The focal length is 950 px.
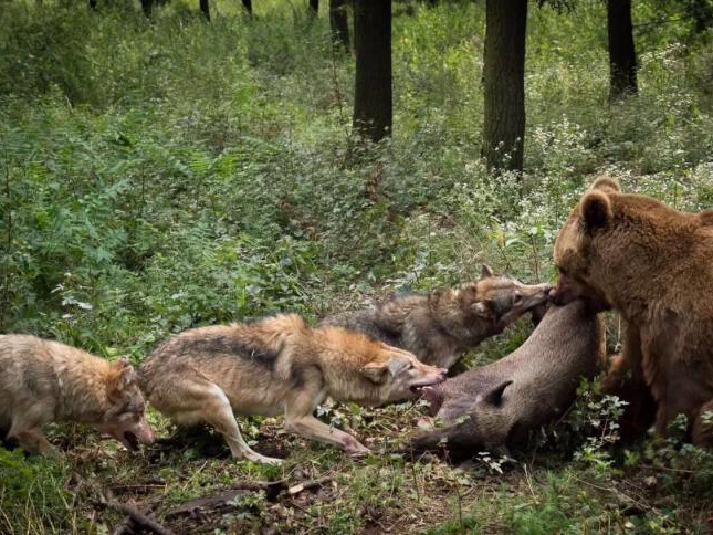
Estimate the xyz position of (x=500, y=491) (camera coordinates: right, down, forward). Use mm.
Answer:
(1011, 1574, 6652)

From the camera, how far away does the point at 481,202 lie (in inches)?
454

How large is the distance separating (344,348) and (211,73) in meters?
14.2

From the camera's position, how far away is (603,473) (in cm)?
609

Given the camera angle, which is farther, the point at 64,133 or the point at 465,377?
the point at 64,133

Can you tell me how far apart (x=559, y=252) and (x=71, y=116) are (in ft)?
38.8

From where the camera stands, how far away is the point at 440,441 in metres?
7.10

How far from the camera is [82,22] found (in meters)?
22.0

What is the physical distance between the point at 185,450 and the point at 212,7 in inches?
1453

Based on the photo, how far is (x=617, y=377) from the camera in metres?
7.38

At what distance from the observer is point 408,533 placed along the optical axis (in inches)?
246

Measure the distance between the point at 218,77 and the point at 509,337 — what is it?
13463 mm

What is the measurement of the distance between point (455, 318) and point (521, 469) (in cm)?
218

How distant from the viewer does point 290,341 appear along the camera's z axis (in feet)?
26.4

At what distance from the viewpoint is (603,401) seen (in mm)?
6515

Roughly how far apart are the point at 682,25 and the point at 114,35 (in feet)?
45.3

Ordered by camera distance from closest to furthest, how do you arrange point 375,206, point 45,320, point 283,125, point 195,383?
1. point 195,383
2. point 45,320
3. point 375,206
4. point 283,125

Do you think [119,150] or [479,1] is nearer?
[119,150]

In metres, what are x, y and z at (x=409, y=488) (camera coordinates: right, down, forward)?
(0.38, 1.58, 6.79)

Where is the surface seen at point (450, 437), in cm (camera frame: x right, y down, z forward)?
(71, 128, 713)

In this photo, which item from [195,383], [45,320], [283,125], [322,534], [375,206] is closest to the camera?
[322,534]

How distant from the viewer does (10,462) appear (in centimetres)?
674

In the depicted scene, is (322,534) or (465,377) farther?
(465,377)
